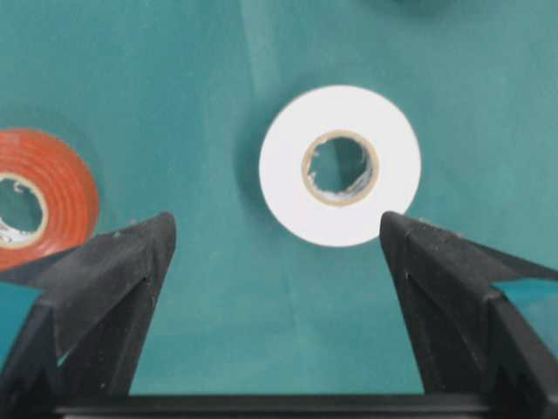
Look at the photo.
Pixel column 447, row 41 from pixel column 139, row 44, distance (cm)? 14.8 cm
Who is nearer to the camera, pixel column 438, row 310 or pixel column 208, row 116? Pixel column 438, row 310
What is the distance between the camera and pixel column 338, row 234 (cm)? 26.9 cm
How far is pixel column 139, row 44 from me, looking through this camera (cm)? 26.5 cm
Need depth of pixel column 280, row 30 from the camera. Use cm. 26.5 cm
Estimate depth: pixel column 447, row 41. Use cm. 26.8 cm
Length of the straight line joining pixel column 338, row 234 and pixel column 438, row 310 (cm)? 13.6 cm
